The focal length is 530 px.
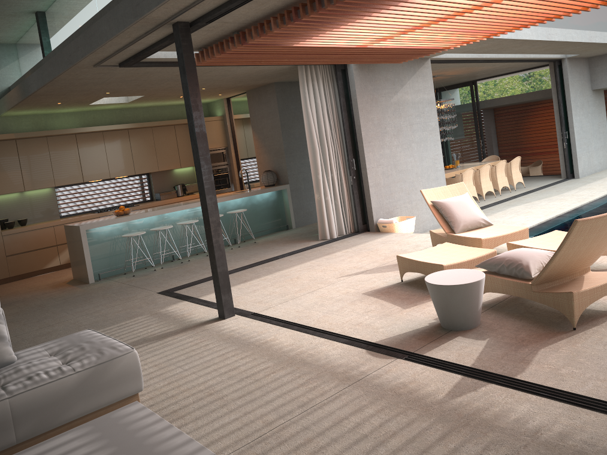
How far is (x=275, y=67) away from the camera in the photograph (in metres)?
8.49

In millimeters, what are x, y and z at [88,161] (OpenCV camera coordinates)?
(-4197, -1296, 10290)

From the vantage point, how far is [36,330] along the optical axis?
19.6 ft

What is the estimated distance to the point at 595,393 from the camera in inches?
120

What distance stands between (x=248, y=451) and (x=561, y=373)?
6.36 feet

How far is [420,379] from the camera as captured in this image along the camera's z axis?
11.4 ft

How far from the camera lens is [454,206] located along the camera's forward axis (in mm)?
6742

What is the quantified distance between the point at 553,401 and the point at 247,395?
187 centimetres

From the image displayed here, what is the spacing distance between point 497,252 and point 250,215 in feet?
16.7

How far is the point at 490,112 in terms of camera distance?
2031 centimetres

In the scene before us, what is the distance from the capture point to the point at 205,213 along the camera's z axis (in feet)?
17.2

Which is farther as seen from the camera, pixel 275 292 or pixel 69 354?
pixel 275 292

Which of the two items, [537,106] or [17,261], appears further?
[537,106]

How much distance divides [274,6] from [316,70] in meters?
3.86

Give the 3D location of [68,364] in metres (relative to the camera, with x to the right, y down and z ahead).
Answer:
(-1.53, 0.89, 3.53)

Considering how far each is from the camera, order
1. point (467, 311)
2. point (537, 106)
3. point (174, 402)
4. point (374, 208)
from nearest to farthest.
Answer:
point (174, 402) → point (467, 311) → point (374, 208) → point (537, 106)

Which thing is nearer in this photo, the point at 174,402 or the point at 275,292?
the point at 174,402

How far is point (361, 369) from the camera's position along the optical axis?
3.77 metres

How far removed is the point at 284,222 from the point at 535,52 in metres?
6.90

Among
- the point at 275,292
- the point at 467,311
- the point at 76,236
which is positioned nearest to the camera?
the point at 467,311

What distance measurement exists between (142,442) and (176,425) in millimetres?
669

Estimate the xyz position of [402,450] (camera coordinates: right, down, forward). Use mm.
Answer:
(500, 1116, 2762)

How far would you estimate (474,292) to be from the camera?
4138 millimetres
